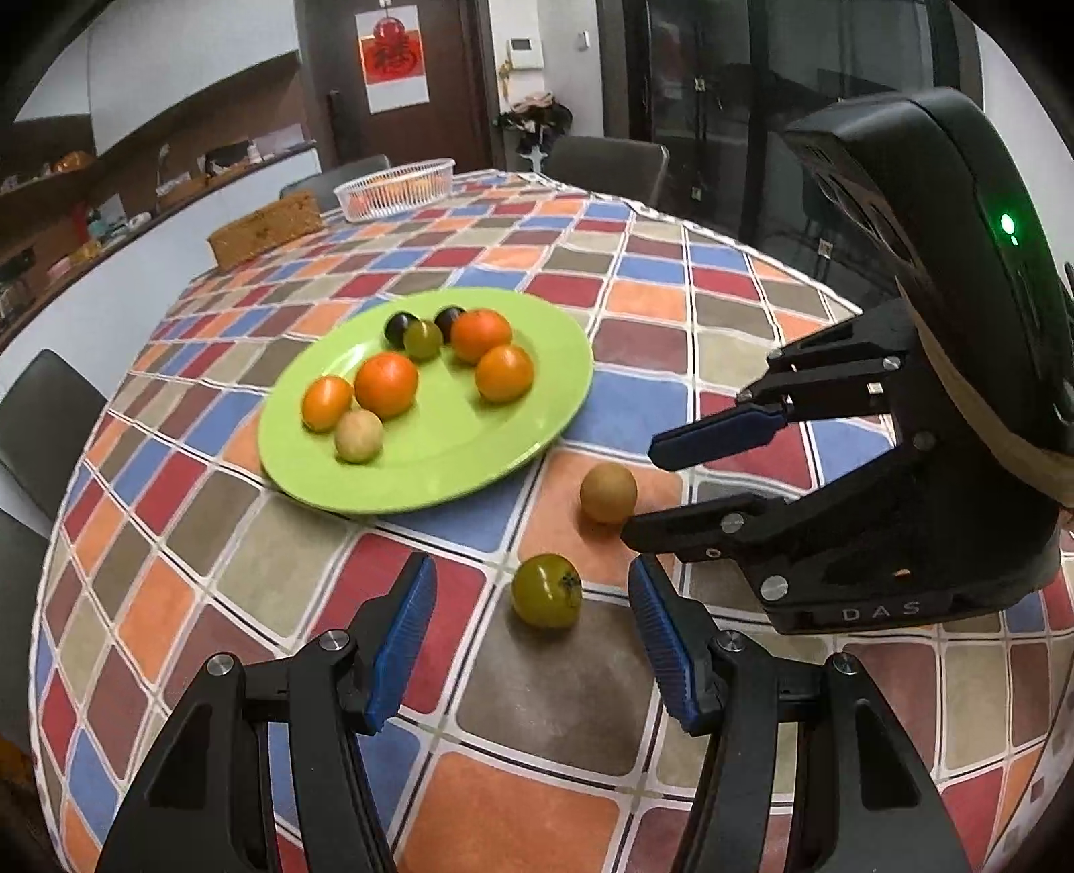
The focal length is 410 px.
A gripper closing on the green fruit located at 546,586 needs an opening of about 2.6 centimetres.
In this image, the depth of the wicker box located at 293,216 is roughly 65.2 centimetres.
The green plate located at 453,444 appears at a camera distance of 22.0 centimetres.
